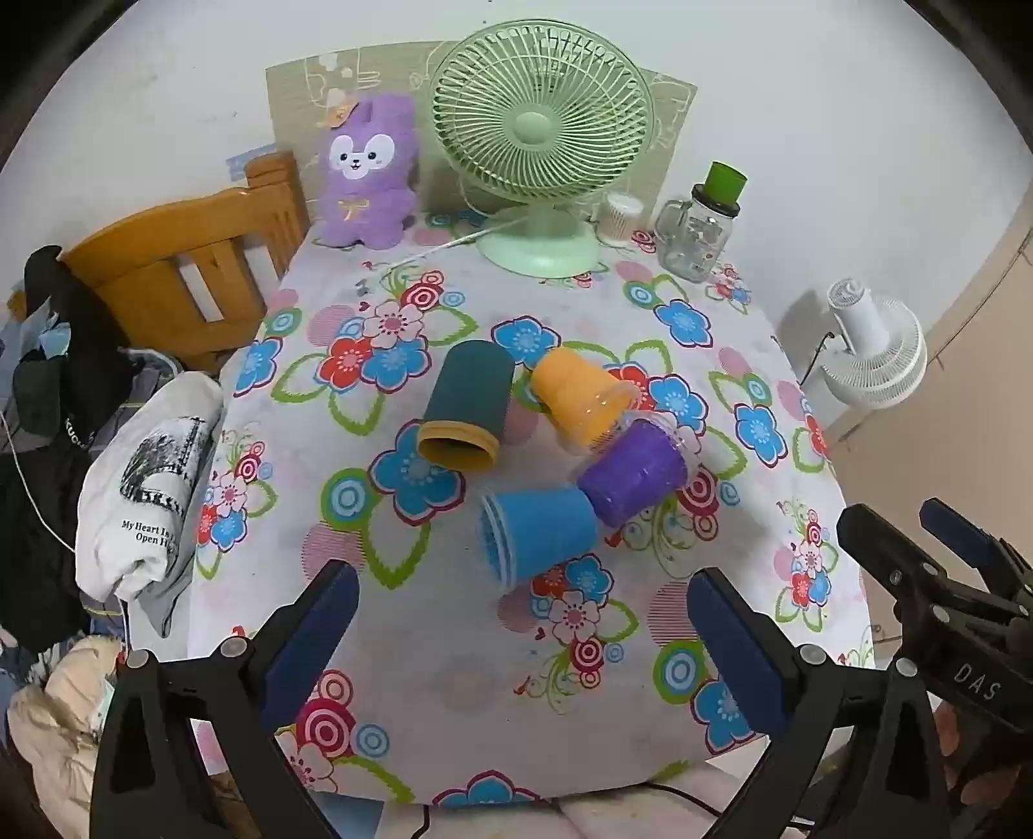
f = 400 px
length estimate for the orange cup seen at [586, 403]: 3.6 inches
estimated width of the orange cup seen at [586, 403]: 2.5 inches
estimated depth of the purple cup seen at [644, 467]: 11.5 inches
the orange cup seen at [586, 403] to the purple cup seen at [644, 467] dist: 2.7 inches
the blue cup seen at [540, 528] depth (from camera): 10.1 inches
